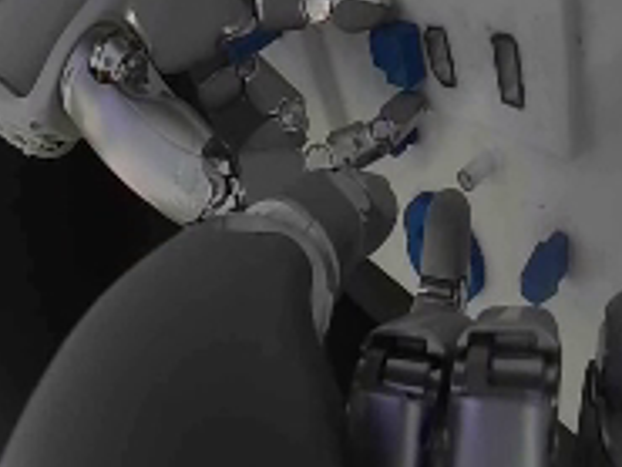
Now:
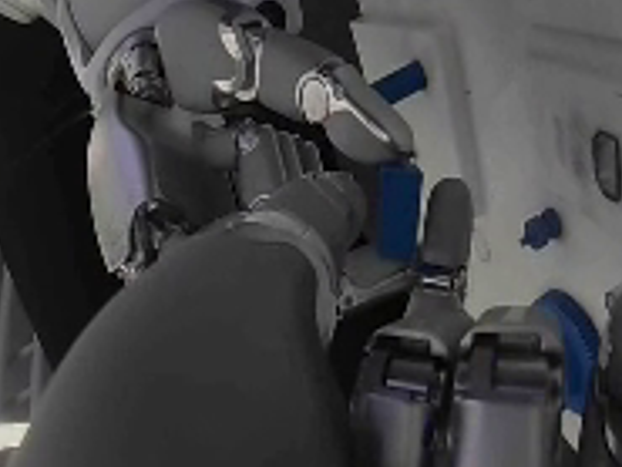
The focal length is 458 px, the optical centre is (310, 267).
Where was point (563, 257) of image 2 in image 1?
[420, 158]
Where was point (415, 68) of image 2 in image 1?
hidden
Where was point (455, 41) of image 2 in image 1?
out of view
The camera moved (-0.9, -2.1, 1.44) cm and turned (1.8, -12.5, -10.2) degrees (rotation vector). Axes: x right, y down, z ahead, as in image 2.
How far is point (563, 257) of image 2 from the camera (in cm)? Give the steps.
In image 1: (420, 158)
Lens distortion: too large to triangulate
Depth by eye ~ 21.7 cm
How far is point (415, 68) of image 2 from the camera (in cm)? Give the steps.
In image 1: hidden, so can't triangulate
Depth by eye ~ 27.2 cm
